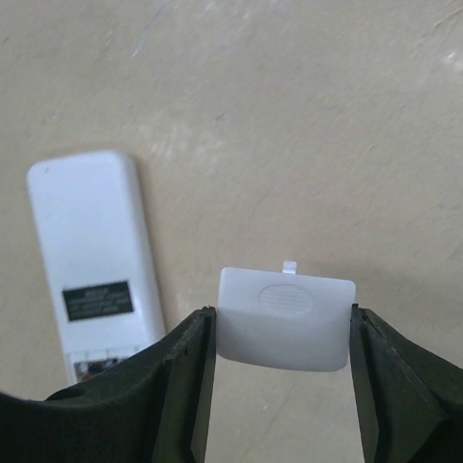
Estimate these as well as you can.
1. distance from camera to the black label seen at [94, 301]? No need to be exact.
21 centimetres
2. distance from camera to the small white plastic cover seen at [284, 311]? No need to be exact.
15 centimetres
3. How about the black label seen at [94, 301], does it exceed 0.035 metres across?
nope
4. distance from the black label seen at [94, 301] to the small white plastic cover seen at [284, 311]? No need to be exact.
11 centimetres
